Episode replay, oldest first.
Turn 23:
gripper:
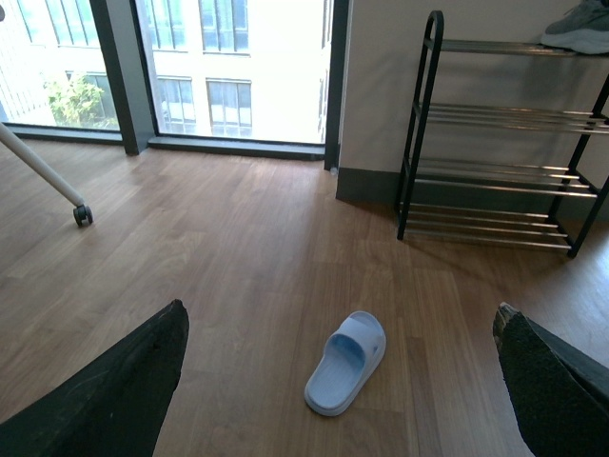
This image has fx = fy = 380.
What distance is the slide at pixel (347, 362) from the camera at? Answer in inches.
26.2 inches.

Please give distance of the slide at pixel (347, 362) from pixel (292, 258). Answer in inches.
13.6 inches.

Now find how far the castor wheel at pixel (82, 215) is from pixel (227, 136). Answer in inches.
30.1 inches.

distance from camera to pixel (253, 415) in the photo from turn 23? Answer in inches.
23.9 inches.

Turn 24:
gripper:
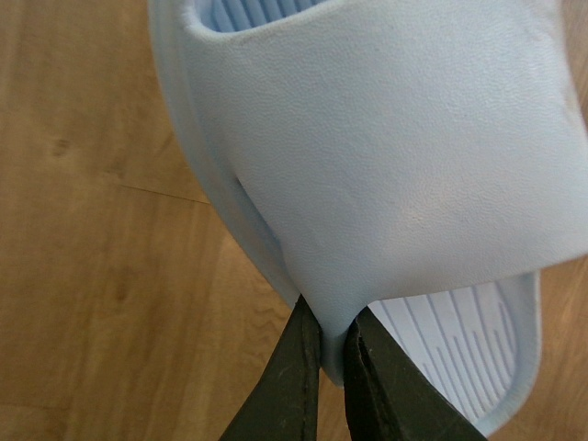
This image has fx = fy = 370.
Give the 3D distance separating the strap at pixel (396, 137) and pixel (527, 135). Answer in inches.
1.1 inches.

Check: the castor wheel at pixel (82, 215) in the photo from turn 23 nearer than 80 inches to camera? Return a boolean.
True

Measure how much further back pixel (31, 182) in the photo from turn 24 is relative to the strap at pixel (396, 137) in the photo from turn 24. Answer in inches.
10.7 inches.

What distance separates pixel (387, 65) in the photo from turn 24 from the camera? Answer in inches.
2.7 inches.

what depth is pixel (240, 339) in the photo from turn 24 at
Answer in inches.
15.8 inches.

